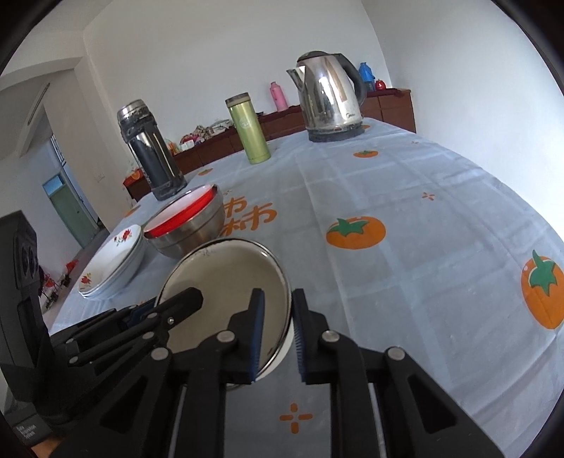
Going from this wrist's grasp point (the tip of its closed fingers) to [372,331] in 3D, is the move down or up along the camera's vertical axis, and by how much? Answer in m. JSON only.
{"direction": "down", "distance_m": 0.026}

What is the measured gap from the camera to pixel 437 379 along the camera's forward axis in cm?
8.3

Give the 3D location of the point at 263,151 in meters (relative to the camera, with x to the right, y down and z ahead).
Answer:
(-0.032, -0.229, 0.516)

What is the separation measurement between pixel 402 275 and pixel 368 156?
0.915 ft

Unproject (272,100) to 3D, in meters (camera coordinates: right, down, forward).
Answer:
(-0.036, -1.626, 2.123)

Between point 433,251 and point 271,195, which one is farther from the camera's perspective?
point 271,195

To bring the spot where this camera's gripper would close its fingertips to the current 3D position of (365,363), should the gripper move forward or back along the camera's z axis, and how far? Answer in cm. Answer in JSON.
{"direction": "back", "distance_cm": 6.5}

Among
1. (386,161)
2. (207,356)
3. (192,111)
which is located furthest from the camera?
(192,111)

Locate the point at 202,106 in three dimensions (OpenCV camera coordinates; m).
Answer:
(-0.893, -1.640, 2.158)

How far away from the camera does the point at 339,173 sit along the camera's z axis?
1.087 feet

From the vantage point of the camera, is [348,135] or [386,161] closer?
[386,161]

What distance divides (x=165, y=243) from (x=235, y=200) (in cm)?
17.3

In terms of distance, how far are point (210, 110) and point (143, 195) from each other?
140.2 cm

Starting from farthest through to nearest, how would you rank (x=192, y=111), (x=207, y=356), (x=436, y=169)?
(x=192, y=111), (x=436, y=169), (x=207, y=356)

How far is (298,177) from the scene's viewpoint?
36.5 centimetres

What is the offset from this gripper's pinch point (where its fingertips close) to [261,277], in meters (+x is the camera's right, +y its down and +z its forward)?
(-0.011, -0.013, 0.012)

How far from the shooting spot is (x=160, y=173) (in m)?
0.552

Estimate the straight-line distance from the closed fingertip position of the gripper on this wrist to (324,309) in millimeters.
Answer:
50

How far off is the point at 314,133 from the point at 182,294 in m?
0.518

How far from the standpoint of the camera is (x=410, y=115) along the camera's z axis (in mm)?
1725

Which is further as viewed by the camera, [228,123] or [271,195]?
[228,123]

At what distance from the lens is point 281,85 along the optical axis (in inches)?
78.71

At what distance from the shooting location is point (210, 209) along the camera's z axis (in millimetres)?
251

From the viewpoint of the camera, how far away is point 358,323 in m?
0.140

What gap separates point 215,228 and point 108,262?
0.289 meters

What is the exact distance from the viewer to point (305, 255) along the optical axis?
214 millimetres

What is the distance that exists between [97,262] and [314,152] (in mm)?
539
